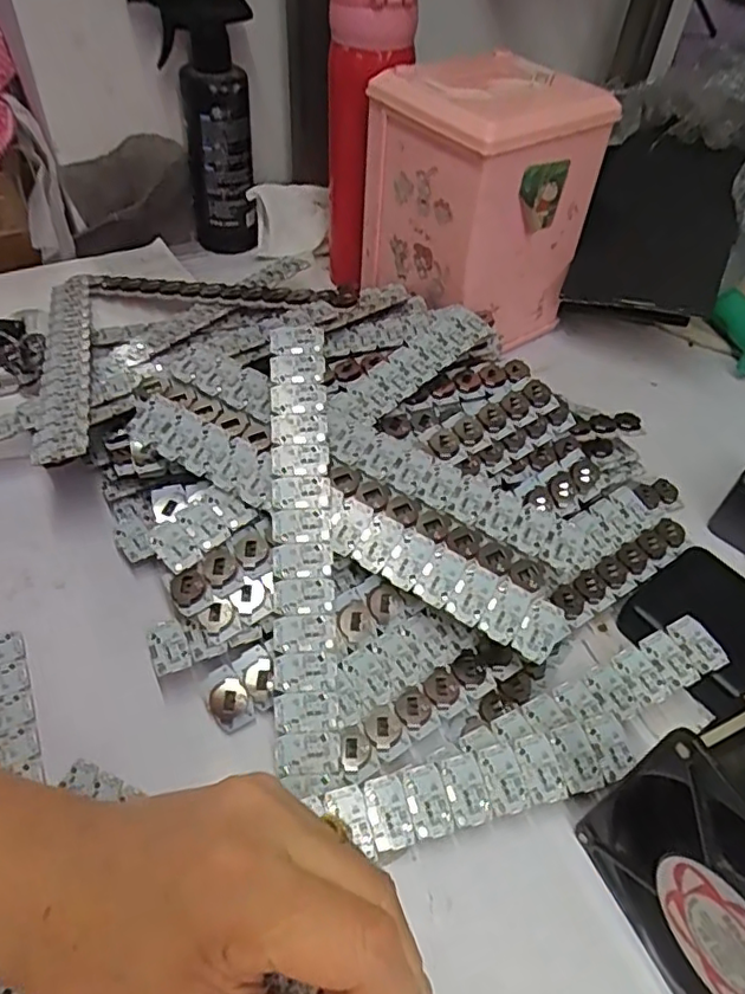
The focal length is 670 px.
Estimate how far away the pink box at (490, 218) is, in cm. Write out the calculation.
Edges: (502, 51), (504, 348)
Actual size ≈ 22.0 cm
Size in the image = √((504 − 502)² + (348 − 51)²) = 297 px
Depth = focal length × actual size ÷ size in the image = 670 × 22.0 ÷ 297 = 49.6 cm
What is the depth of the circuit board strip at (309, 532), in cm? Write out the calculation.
Edges: (300, 325), (306, 796)
Actual size ≈ 24.1 cm
Size in the image = √((306 − 300)² + (796 − 325)²) = 471 px
Depth = focal length × actual size ÷ size in the image = 670 × 24.1 ÷ 471 = 34.3 cm
